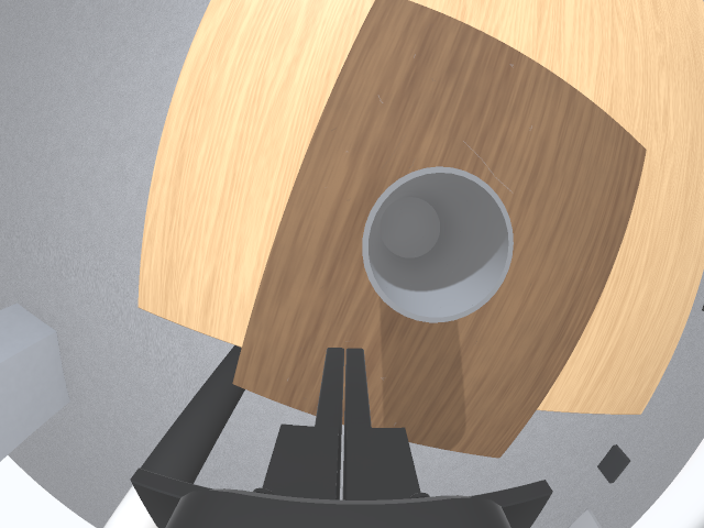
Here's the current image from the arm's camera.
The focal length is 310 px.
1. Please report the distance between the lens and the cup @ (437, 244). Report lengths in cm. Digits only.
25.2
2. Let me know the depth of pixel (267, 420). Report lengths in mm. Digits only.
1359
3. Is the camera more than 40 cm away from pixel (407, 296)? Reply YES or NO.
NO
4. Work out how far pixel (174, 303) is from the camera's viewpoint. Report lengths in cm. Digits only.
27.9
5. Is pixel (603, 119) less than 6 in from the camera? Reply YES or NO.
NO
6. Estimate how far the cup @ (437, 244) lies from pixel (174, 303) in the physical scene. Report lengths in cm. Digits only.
25.6
